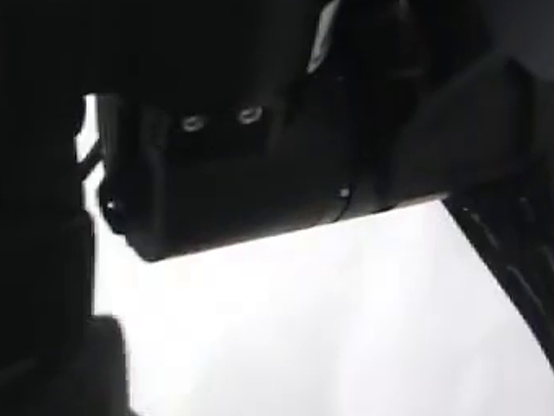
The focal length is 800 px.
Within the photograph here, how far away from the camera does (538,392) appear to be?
31.0cm

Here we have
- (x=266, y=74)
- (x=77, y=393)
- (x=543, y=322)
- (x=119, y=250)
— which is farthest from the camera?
(x=119, y=250)

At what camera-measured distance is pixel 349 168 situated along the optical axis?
0.184 m

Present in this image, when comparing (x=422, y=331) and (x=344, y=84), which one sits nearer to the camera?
(x=344, y=84)

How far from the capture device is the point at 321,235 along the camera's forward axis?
38.9 cm

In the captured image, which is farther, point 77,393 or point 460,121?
point 460,121

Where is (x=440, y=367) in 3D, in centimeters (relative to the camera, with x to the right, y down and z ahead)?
(7.0, 6.8, 34.2)

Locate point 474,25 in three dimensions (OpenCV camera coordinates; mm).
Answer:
(41, -38, 162)

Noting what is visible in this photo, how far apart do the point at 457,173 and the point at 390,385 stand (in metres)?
0.194

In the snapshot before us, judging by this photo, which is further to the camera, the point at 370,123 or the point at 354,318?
the point at 354,318

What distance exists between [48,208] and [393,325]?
237 mm

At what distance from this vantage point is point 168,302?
477 millimetres

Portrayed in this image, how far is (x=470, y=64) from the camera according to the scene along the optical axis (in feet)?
0.552

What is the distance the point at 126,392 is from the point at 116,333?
0.013 m

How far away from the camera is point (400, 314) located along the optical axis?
357 millimetres

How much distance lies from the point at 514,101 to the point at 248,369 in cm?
27.7

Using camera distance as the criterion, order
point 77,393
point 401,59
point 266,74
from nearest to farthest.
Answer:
1. point 77,393
2. point 266,74
3. point 401,59

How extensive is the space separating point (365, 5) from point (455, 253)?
0.182m

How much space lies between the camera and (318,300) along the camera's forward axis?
0.392 metres

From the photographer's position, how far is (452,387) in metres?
0.339

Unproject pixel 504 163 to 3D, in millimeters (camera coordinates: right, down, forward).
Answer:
(57, -11, 196)

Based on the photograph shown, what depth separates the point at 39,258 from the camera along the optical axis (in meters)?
0.151

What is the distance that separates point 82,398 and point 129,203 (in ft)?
0.235
